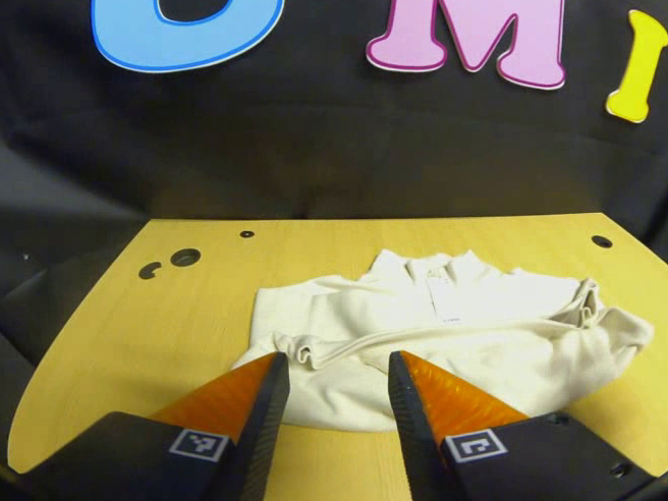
pixel of the table: [148, 329]
camera range to the spot at pixel [380, 172]: 20.6 inches
garment position in the image: [444, 342]
